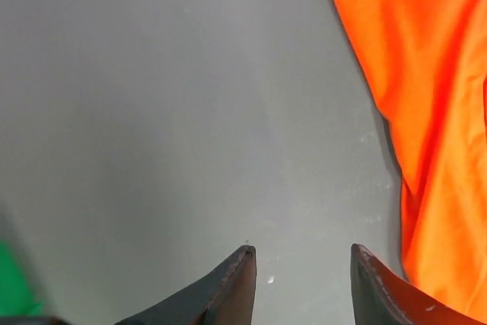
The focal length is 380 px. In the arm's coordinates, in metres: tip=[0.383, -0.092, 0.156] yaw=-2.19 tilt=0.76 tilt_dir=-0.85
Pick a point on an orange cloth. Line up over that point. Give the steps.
Orange cloth: at (471, 58)
Where the gripper would land: (265, 207)
Error right in the image ≈ 0.150 m
Error up in the image ≈ 0.108 m
Image right, in the arm's axes = (cos(yaw), sin(yaw)) = (cos(-2.19), sin(-2.19)) = (-0.580, -0.814)
Image up, in the arm's axes = (-sin(yaw), cos(yaw)) = (0.814, -0.580)
Move = error right × image right + error up × image up = 0.150 × (-0.580, -0.814) + 0.108 × (0.814, -0.580) = (0.001, -0.185) m
New position = tip + move = (0.383, -0.092) + (0.001, -0.185) = (0.384, -0.277) m
Length of the move = √(0.001² + (-0.185)²) = 0.185 m
Lined up already (within 0.02 m)? 0.185 ≥ 0.02, so no
